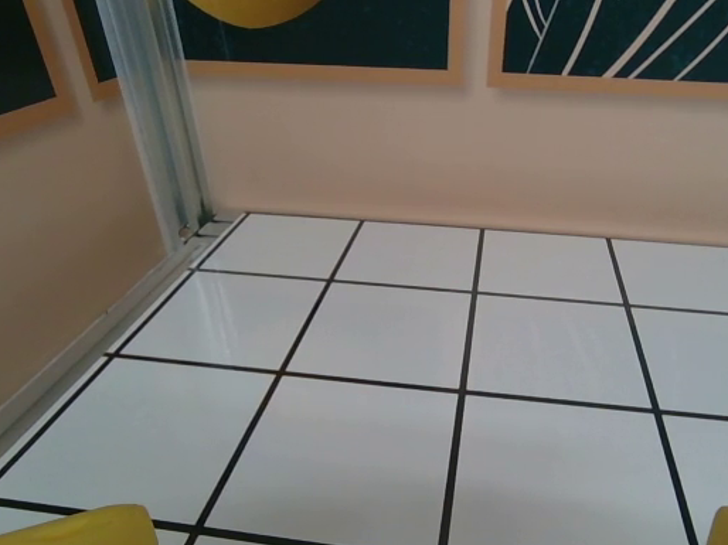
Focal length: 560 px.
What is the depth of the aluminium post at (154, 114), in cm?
45.9
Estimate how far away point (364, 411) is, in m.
0.283
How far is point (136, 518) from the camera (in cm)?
8.9
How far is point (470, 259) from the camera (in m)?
0.414
